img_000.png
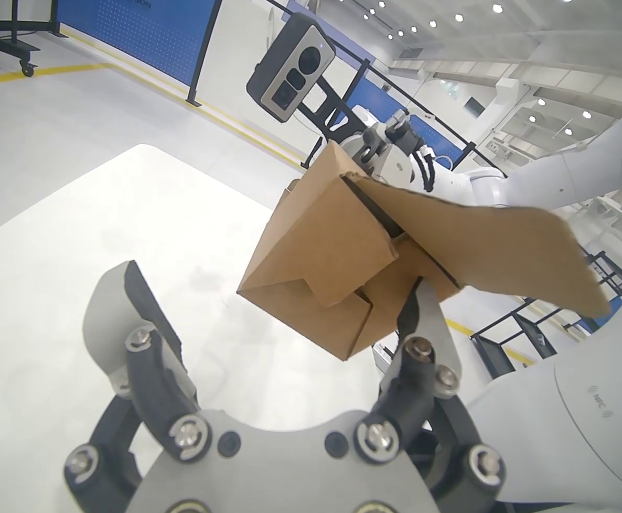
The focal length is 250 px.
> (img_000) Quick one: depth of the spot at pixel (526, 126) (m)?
4.84
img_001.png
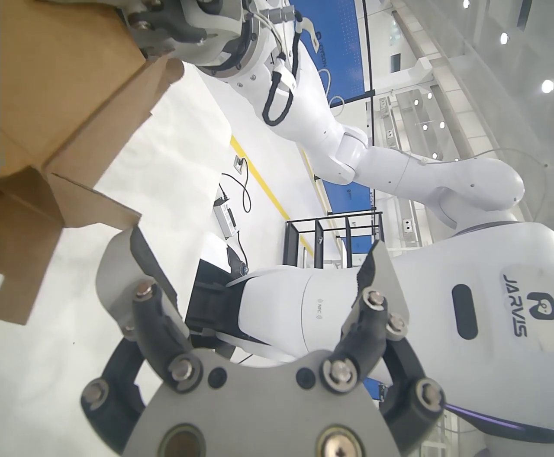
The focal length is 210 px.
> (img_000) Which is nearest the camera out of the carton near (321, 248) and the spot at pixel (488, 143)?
carton near (321, 248)
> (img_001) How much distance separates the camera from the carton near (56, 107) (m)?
0.07
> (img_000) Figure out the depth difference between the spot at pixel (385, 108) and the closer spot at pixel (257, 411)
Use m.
2.33
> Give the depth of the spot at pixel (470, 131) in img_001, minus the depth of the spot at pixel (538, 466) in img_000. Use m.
3.48
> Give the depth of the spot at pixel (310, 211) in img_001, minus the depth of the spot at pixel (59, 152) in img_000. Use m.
2.59
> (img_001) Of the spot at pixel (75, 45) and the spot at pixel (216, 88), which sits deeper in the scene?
spot at pixel (216, 88)
